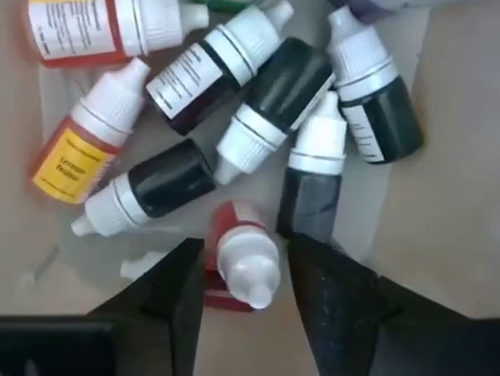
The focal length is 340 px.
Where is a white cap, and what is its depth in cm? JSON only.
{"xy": [317, 153], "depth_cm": 10.4}
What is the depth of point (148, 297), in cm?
6.5
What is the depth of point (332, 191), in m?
0.108
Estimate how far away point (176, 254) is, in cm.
8.7
